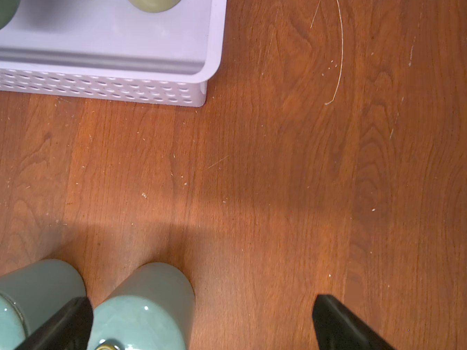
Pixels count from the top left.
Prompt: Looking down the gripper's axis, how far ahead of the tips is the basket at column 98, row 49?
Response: 22.5 centimeters.

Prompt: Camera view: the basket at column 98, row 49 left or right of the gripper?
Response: Left.

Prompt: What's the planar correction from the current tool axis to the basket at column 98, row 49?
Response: Left by 11.9 centimeters, then up by 9.2 centimeters.

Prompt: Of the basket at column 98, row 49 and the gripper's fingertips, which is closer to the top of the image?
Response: The basket at column 98, row 49.

